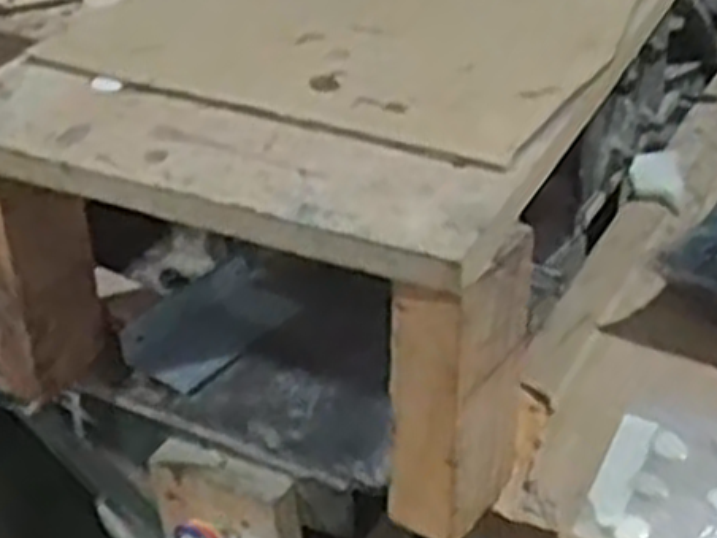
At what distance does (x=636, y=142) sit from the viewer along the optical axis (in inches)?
39.35

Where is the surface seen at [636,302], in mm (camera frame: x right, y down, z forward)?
(205, 25, 863)

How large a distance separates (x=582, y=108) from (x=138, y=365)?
0.341 m

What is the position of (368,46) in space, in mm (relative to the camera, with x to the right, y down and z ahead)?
(7, -144, 766)

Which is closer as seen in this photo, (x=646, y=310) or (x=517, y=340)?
(x=517, y=340)

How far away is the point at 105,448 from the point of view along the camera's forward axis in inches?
33.91

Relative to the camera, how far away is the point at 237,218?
61.5cm

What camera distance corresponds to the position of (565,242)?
93.8 cm

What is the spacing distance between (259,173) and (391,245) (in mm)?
103

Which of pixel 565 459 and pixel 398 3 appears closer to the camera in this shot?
pixel 565 459

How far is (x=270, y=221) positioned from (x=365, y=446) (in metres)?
0.198

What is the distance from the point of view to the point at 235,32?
81.7 centimetres

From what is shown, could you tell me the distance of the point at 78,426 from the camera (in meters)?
0.850

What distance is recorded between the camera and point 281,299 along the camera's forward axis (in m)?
0.860

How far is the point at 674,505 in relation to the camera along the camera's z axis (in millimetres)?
694

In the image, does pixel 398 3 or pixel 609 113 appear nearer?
pixel 398 3

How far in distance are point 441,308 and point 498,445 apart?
13.9cm

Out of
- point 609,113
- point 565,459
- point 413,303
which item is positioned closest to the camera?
point 413,303

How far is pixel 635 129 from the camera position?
98.6cm

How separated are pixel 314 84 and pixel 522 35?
14.1 centimetres

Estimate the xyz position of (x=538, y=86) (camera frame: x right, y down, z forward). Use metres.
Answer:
(0.107, -0.108, 0.697)

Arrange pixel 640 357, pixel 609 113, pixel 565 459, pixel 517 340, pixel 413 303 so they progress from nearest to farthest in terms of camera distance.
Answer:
pixel 413 303 → pixel 517 340 → pixel 565 459 → pixel 640 357 → pixel 609 113

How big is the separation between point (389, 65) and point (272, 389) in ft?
0.748
